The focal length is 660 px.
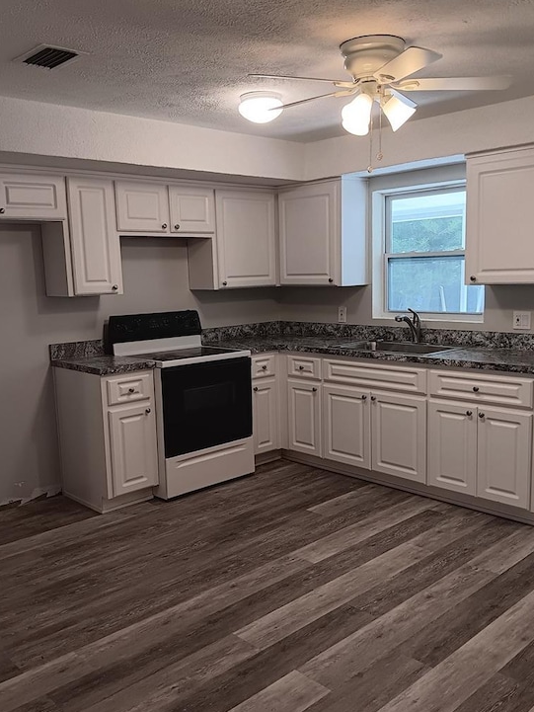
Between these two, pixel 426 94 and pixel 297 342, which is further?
pixel 297 342

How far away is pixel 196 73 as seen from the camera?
3.03 m

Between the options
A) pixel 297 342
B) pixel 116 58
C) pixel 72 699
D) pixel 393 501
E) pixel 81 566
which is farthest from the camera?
pixel 297 342

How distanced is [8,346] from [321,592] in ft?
8.00

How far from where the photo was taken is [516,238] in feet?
12.2

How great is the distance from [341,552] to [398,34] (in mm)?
2386

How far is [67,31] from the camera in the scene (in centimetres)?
248

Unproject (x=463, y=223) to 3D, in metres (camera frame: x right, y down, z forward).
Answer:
(1.34, -0.90, 4.52)

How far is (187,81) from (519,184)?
1.90m

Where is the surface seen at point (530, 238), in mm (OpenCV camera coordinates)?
(1461, -650, 3670)

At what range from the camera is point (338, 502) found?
4.09m

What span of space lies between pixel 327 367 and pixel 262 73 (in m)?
2.07

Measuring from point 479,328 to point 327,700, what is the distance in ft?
9.00

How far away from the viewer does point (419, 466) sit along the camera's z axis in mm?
4066

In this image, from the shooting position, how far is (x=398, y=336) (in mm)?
4830

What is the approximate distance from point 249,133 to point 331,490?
7.91 ft

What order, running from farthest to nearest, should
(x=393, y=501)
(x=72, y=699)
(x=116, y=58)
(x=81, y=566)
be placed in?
(x=393, y=501) > (x=81, y=566) > (x=116, y=58) > (x=72, y=699)

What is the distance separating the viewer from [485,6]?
2321 millimetres

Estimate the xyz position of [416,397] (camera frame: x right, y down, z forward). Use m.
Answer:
(0.91, 0.25, 4.03)

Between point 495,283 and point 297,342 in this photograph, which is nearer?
point 495,283

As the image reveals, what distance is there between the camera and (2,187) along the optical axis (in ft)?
12.2

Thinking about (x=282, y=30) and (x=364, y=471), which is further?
(x=364, y=471)

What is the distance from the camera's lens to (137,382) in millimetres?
4036
